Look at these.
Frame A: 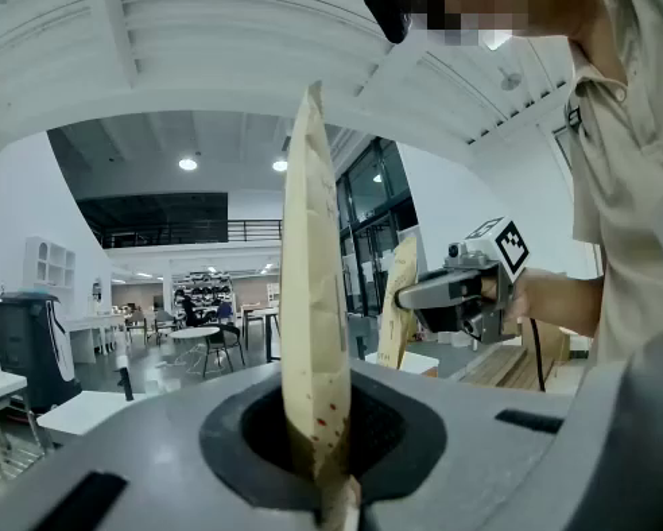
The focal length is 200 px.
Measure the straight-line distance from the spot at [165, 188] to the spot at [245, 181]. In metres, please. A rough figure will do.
3.0 m.
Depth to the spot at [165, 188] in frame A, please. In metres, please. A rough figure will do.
5.6 m.
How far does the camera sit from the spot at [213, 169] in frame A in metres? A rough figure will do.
6.2 m.
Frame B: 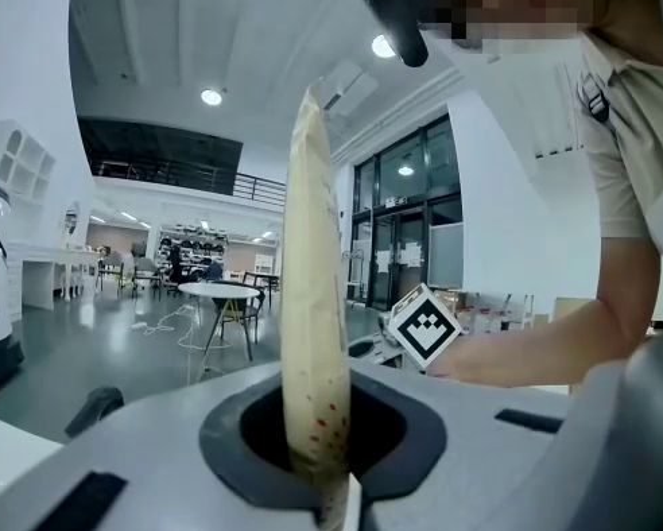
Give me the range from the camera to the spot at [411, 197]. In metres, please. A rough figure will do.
4.6 m.
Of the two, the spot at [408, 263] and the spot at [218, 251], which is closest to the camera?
The spot at [408, 263].
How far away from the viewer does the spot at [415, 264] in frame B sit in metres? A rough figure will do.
4.5 m.
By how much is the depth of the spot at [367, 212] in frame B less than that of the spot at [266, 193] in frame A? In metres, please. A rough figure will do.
1.4 m.
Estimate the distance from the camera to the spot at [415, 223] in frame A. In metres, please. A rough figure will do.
4.3 m.
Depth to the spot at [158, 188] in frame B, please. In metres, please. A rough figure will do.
4.2 m.
